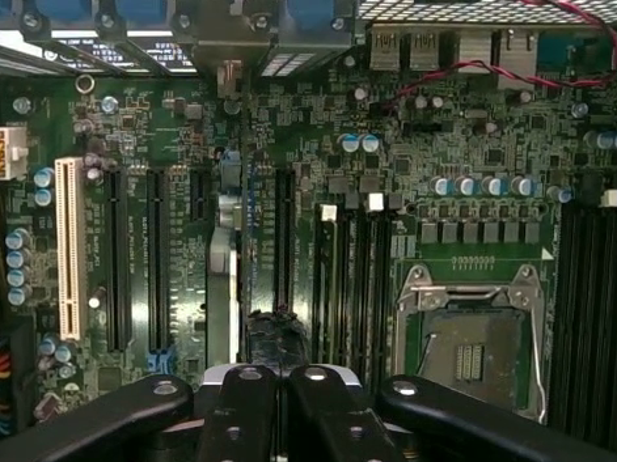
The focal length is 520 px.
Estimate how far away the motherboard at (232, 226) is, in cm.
25.7
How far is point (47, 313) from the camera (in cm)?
25.1
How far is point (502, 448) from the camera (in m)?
0.083
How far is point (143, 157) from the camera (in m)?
0.248
